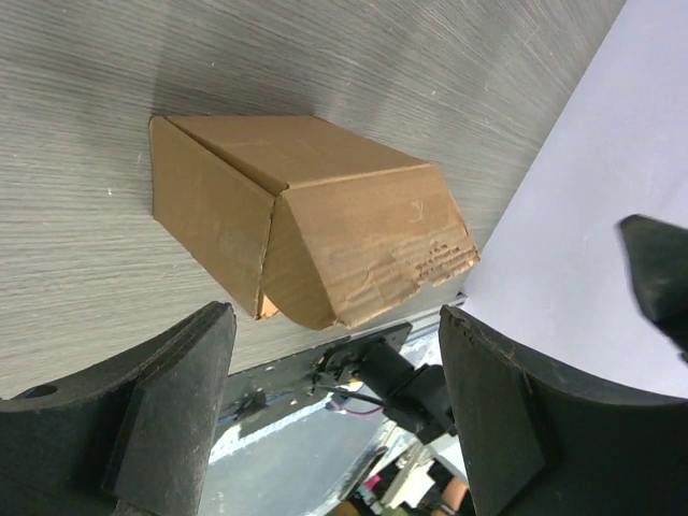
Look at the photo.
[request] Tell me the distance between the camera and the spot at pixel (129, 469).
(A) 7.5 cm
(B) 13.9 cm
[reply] A
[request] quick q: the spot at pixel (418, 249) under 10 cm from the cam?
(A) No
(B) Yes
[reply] A
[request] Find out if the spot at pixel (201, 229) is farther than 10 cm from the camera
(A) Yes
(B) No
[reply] A
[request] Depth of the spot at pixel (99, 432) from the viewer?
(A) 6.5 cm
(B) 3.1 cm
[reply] A
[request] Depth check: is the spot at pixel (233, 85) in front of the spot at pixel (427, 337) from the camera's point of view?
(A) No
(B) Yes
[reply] B
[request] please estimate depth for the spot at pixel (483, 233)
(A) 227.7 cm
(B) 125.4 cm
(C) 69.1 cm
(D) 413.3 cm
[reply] C
